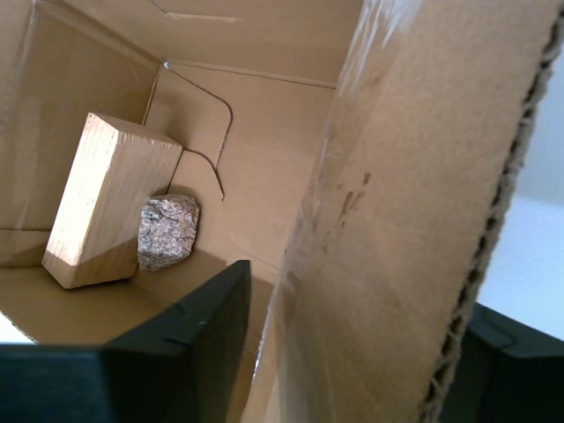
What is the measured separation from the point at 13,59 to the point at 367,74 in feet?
0.799

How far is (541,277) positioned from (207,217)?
0.213 m

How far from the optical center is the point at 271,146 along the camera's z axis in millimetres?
249

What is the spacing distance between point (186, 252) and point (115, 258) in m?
0.058

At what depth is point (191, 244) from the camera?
0.262 meters

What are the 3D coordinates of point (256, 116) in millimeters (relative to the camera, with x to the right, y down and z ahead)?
(-25, -74, 256)

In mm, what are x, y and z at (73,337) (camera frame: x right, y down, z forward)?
(-131, 72, 208)

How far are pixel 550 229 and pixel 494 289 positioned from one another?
41 millimetres

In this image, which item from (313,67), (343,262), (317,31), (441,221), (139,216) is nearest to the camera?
(441,221)

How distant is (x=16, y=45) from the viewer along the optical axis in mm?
216

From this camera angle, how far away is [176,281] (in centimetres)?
27.6

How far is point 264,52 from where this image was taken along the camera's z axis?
21.7cm

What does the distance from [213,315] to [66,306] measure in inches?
8.62

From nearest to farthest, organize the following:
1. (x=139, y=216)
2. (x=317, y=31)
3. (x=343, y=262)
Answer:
1. (x=343, y=262)
2. (x=317, y=31)
3. (x=139, y=216)

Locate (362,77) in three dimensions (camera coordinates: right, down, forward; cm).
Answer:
(1.8, -3.6, 8.8)

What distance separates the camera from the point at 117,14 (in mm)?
223

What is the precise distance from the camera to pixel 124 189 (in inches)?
9.69

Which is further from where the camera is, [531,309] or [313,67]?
[313,67]

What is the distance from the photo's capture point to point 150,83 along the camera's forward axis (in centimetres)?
29.6

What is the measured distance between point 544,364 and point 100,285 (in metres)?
0.294

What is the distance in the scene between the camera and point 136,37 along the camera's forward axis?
0.256 meters

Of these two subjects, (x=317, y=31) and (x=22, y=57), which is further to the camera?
(x=22, y=57)

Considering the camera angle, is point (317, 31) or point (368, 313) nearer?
point (368, 313)
